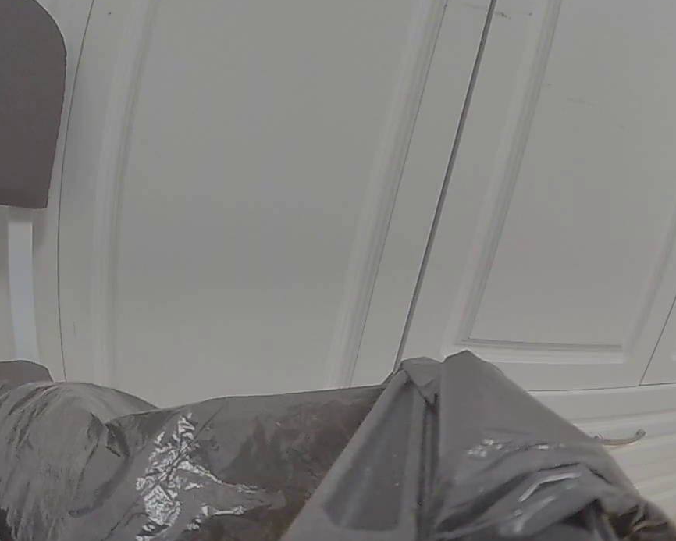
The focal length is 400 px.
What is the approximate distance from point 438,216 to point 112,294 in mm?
367

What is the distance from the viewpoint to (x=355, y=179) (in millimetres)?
396

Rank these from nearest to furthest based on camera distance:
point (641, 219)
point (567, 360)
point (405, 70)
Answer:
point (405, 70)
point (641, 219)
point (567, 360)

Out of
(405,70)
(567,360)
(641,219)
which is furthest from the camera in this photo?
(567,360)

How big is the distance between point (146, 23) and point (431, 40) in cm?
28.3

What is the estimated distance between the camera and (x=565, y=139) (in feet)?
1.237

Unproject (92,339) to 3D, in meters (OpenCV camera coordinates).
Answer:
(-0.291, 0.092, 0.470)

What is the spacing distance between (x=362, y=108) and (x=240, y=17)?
0.148 m

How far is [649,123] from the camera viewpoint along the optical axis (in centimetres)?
36.8

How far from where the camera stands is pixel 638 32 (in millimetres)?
324

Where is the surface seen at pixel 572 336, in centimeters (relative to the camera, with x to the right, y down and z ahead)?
(29.8, 9.9, 47.9)

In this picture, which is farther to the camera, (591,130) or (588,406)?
(588,406)

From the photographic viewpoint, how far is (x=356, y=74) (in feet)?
1.166

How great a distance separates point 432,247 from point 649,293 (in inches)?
13.11

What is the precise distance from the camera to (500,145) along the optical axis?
1.249ft

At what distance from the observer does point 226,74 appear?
0.356 metres

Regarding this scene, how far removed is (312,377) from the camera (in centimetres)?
48.6

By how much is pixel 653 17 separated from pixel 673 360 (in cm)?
52.2

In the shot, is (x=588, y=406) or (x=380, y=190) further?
(x=588, y=406)

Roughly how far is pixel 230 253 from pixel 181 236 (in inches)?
2.11

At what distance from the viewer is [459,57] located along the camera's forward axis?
13.60 inches

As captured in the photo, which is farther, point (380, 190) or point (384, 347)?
point (384, 347)

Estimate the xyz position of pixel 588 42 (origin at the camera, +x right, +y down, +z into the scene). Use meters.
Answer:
(0.268, -0.241, 0.333)
